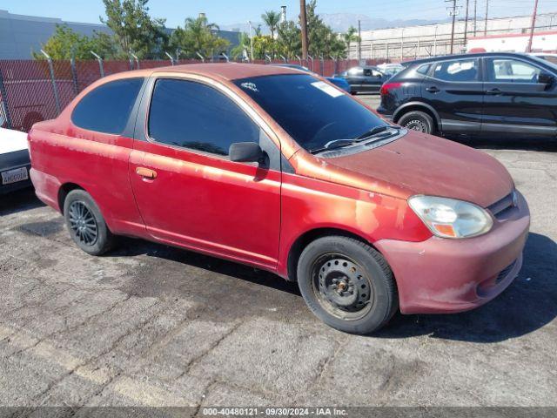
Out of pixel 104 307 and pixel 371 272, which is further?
pixel 104 307

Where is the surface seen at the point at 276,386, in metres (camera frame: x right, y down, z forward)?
(-0.01, 1.01, 2.70)

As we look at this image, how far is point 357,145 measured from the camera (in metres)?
3.47

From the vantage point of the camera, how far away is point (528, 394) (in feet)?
8.34

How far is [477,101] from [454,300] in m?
6.30

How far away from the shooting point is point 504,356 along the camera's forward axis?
2.87 m

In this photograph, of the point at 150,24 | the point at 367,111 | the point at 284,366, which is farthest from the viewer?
the point at 150,24

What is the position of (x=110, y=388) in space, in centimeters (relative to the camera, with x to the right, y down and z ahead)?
(-97, 104, 275)

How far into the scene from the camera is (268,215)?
128 inches

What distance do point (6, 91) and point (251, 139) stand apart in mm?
9930

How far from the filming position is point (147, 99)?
388cm

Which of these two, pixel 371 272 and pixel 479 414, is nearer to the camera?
pixel 479 414

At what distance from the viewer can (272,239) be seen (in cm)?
330

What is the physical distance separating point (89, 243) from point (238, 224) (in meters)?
2.02

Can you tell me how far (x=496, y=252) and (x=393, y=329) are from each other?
0.86 m

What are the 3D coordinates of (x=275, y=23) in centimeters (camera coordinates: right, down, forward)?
(-37, -2270, 5828)

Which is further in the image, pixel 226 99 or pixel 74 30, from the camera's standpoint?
pixel 74 30

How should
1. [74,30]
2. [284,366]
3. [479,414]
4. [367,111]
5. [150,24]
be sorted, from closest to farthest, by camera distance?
[479,414] → [284,366] → [367,111] → [150,24] → [74,30]

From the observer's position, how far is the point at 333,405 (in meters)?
2.54

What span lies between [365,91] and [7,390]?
76.5 feet

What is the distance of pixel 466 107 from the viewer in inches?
325

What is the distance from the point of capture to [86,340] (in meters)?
3.24

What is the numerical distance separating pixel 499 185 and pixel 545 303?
0.95 metres
